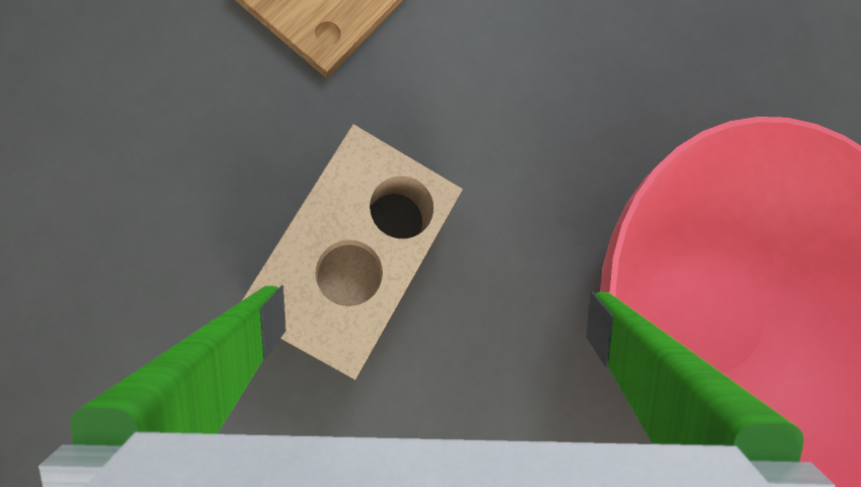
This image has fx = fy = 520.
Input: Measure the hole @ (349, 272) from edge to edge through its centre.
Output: 1.3 in
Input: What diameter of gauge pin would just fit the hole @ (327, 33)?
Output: 0.6 in
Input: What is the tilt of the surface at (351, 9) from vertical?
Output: 90°
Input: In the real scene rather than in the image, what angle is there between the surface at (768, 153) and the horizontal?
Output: 67°
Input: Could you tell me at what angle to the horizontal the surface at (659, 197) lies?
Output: 50°
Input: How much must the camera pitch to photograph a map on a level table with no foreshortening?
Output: 12°
